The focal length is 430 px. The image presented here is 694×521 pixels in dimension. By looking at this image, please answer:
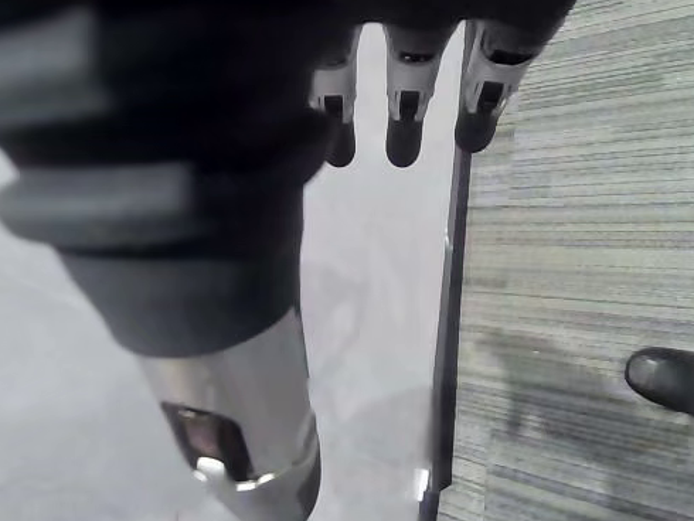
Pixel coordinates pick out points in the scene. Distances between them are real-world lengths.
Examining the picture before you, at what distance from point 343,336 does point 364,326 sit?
4.1 cm

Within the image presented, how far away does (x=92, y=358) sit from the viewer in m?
0.23

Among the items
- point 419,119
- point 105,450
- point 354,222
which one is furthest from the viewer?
point 354,222

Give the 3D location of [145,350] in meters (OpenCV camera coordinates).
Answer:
(-0.031, 0.014, 0.065)

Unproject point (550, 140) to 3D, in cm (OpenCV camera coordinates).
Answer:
(32.2, -19.0, 68.3)

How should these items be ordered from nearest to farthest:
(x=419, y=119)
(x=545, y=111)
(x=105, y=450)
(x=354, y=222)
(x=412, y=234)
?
(x=419, y=119) < (x=105, y=450) < (x=354, y=222) < (x=412, y=234) < (x=545, y=111)

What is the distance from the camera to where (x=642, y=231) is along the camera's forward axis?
589 mm

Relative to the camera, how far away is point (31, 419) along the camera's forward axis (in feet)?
0.67

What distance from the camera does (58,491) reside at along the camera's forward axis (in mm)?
212

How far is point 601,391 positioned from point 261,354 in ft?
2.10

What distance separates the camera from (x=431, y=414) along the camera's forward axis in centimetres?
60.3

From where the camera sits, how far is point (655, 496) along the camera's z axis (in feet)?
1.71

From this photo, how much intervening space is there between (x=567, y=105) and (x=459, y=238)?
26.6 cm

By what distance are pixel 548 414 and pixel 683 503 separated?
17.3 cm

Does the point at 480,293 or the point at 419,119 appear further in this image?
the point at 480,293

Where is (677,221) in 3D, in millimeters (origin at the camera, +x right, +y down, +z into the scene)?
(440, -52, 569)

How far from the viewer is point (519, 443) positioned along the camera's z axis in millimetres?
618

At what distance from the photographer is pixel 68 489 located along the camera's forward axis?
21.6 cm

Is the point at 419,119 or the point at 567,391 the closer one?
the point at 419,119

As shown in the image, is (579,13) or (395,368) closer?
(395,368)

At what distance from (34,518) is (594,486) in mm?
620

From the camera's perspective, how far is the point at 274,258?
6.1cm

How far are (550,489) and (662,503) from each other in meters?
0.13
